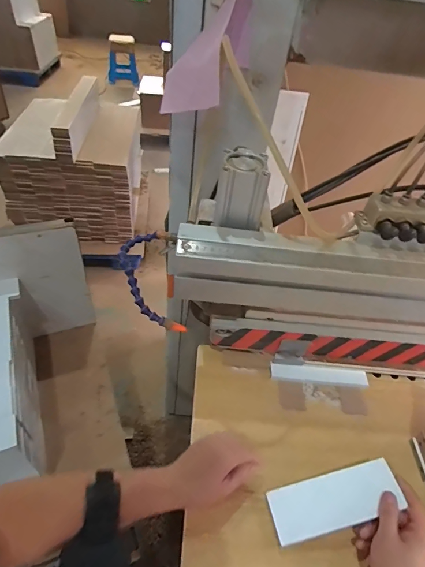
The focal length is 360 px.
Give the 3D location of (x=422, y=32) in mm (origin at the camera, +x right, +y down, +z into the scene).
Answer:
(332, -398, 564)

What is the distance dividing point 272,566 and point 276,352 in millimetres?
286

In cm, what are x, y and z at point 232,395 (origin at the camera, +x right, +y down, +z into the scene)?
(3.3, 18.1, 57.9)

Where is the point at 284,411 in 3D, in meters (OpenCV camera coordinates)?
(0.115, 0.205, 0.570)

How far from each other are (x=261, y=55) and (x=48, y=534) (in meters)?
0.71

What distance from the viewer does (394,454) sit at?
0.54 meters

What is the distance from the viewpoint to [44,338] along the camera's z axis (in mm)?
1052

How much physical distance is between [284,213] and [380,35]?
1.016 feet

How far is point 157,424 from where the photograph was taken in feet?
4.73

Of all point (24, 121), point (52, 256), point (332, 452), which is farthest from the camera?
point (24, 121)

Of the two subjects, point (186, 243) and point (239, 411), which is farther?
point (239, 411)

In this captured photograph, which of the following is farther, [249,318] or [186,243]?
[249,318]

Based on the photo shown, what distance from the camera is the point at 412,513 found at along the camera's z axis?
43.2cm

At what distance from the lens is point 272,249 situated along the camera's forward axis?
18.63 inches

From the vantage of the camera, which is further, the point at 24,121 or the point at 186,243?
the point at 24,121

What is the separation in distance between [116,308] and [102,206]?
54.5 cm

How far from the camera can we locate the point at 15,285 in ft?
2.81

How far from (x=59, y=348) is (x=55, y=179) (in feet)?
3.39

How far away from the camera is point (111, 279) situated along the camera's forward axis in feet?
6.44

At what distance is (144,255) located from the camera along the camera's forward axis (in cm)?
209.6

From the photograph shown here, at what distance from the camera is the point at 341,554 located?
44.1 cm

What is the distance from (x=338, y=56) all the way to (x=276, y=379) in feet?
1.80

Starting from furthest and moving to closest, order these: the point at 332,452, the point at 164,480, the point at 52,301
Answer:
1. the point at 52,301
2. the point at 332,452
3. the point at 164,480
